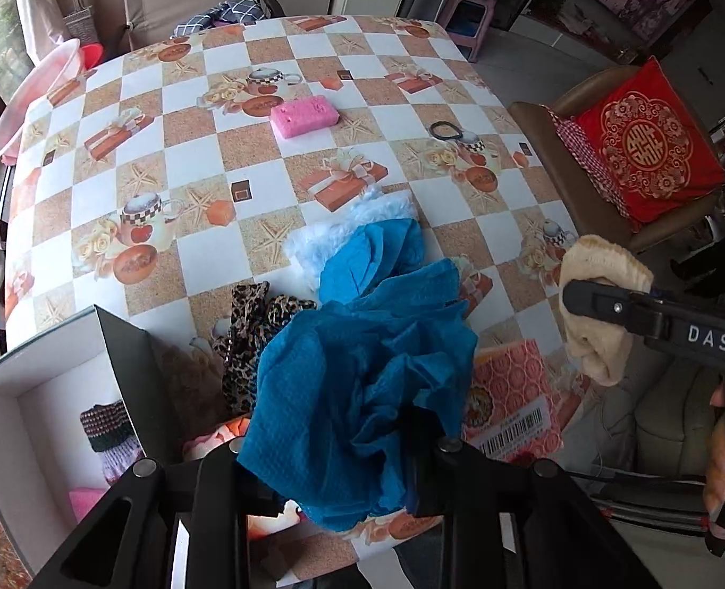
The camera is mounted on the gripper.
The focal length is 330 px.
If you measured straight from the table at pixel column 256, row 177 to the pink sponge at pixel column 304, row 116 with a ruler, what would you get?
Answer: That's roughly 9.4 cm.
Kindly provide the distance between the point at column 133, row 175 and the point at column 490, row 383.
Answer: It comes to 39.5 cm.
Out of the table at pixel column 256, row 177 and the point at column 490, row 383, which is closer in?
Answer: The point at column 490, row 383 is closest.
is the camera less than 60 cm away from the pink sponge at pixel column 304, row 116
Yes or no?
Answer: Yes.
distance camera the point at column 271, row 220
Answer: I'd estimate 31.3 cm.
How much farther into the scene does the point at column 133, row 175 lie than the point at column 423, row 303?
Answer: About 17.2 cm.
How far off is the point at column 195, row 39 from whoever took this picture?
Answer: 34.1 cm or so.
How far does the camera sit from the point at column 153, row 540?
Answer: Maybe 4.3 cm.
